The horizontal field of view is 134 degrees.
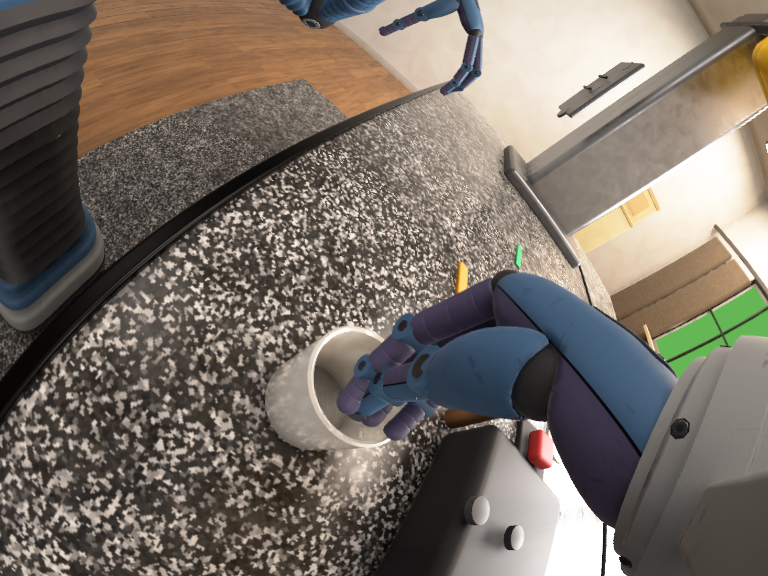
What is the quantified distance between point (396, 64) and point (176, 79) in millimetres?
3202

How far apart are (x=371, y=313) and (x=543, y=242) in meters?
0.953

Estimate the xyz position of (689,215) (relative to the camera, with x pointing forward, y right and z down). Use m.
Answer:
(3.312, 4.560, -1.082)

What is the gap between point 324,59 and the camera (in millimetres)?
2661

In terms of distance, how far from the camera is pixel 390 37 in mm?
3427

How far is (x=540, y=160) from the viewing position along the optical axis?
48.73 inches

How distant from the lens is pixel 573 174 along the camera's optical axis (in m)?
1.109

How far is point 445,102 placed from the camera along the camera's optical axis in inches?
44.58

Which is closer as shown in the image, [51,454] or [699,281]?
[51,454]

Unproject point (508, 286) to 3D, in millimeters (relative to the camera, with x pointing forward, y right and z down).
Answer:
(115, 46, -1)

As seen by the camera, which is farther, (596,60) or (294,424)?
(596,60)

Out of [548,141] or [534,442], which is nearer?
[534,442]

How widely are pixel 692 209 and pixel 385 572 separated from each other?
5661mm

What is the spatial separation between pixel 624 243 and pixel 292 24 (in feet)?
17.472

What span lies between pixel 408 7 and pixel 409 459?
4664 millimetres

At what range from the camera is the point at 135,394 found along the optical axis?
0.179 m

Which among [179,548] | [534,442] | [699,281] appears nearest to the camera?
[179,548]

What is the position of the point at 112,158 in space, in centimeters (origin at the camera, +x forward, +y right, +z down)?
(95.5, -112.2, -53.5)

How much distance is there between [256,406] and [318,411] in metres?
0.088

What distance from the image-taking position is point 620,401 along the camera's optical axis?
0.053 metres

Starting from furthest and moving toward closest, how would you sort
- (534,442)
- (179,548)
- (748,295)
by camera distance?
(748,295), (534,442), (179,548)

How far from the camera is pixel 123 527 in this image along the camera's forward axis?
127 millimetres

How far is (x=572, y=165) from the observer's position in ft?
3.572
